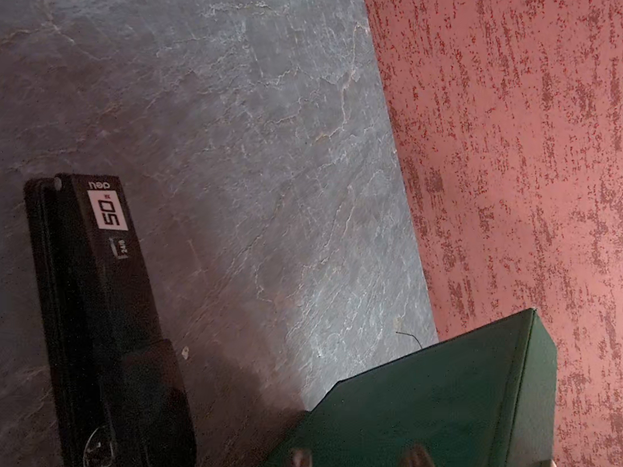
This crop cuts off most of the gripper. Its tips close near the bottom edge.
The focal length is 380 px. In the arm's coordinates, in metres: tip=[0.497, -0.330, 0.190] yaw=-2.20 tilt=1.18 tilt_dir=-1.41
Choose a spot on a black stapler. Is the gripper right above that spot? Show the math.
Black stapler: at (108, 336)
Going straight down, the gripper lands at: (36, 412)
Error right in the image ~ 0.004 m
Error up in the image ~ 0.032 m
Image right, in the arm's axes = (cos(yaw), sin(yaw)) = (cos(-2.20), sin(-2.20)) = (-0.589, -0.808)
Image up, in the arm's axes = (-sin(yaw), cos(yaw)) = (0.808, -0.589)
Move = error right * image right + error up * image up = 0.004 * (-0.589, -0.808) + 0.032 * (0.808, -0.589) = (0.024, -0.022) m
Goal = tip + move = (0.497, -0.330) + (0.024, -0.022) = (0.521, -0.352) m
Length of the move = sqrt(0.024**2 + (-0.022)**2) = 0.033 m
Lined up (within 0.02 m)? 0.033 >= 0.02, so no
